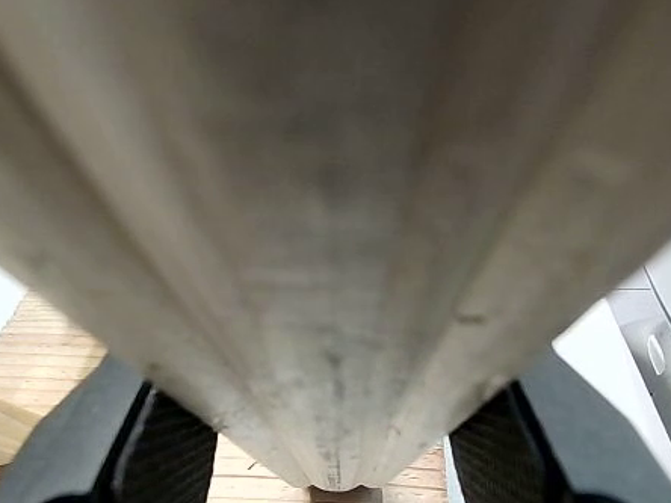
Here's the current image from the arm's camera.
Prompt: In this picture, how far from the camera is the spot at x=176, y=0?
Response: About 2.8 centimeters from the camera.

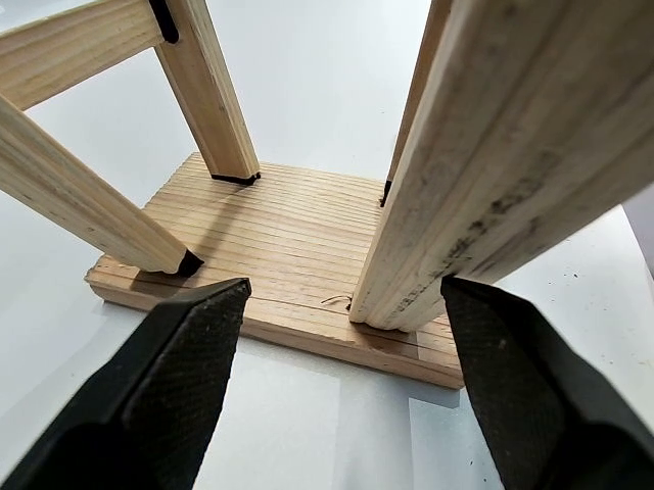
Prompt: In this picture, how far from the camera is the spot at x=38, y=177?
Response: About 11.9 centimeters from the camera.

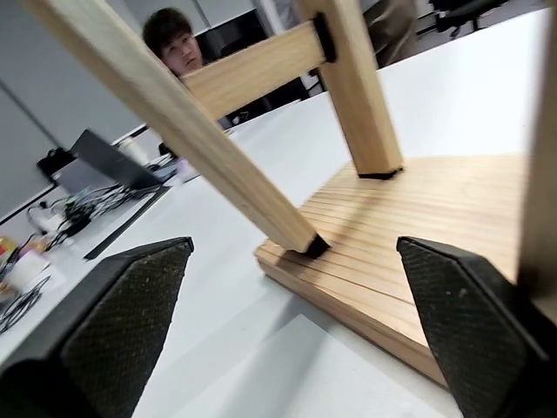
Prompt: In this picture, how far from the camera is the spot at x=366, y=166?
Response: About 22.0 centimeters from the camera.

